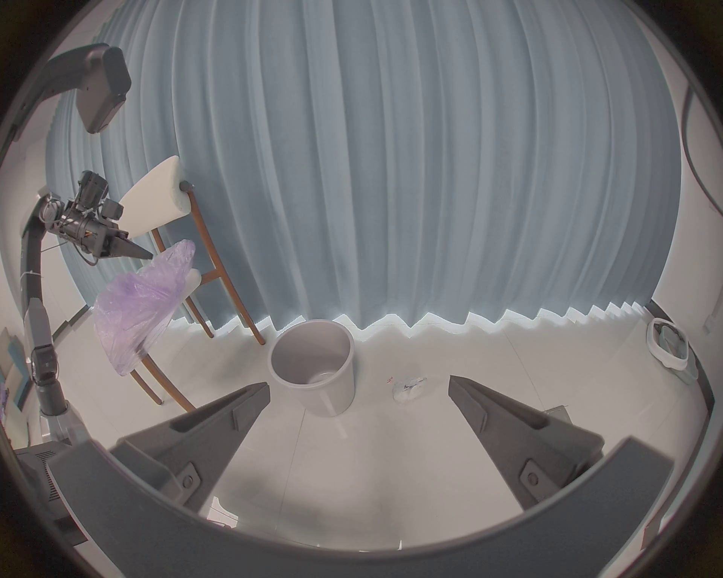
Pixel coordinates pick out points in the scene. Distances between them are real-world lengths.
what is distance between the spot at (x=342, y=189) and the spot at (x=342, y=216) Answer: 0.086 meters
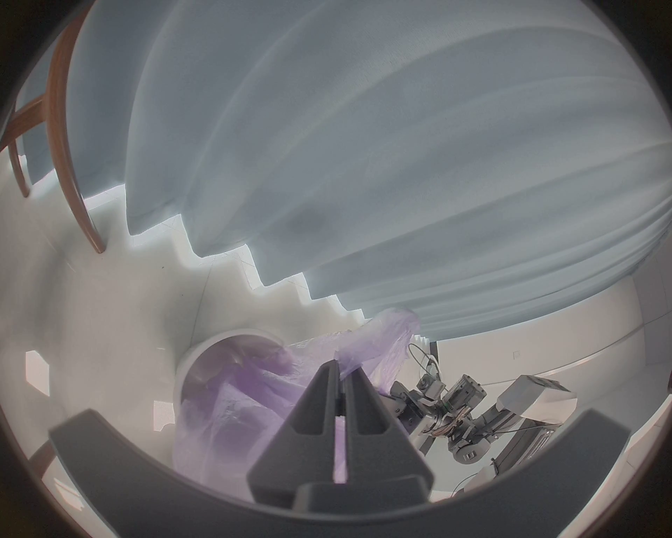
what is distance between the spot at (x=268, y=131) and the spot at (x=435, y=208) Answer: 0.258 meters
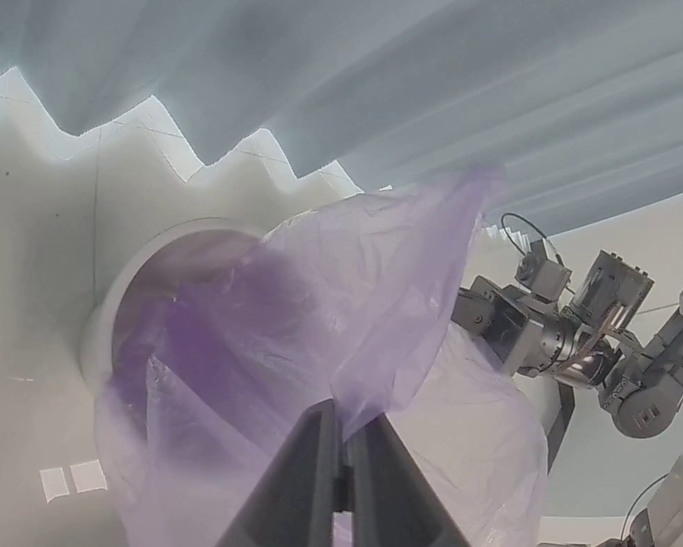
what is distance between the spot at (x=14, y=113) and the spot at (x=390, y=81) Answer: 0.547 meters
